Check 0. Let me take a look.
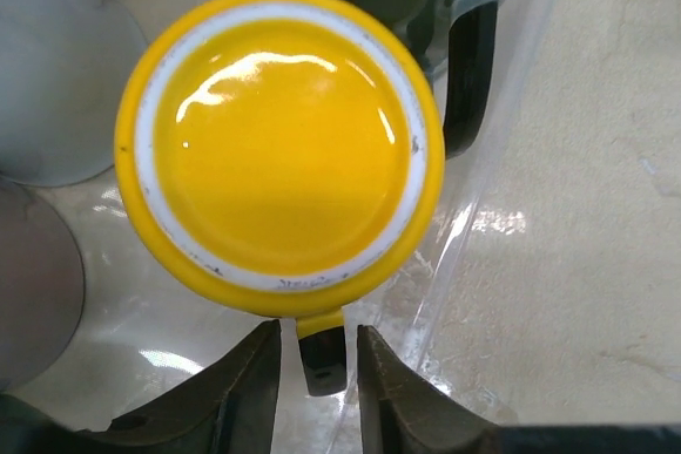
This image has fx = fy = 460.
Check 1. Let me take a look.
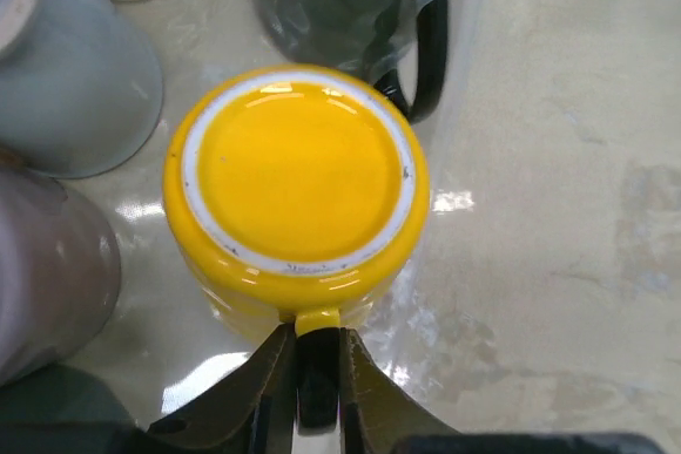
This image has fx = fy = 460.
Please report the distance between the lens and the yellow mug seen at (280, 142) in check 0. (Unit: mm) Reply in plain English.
Somewhere near 110 millimeters.
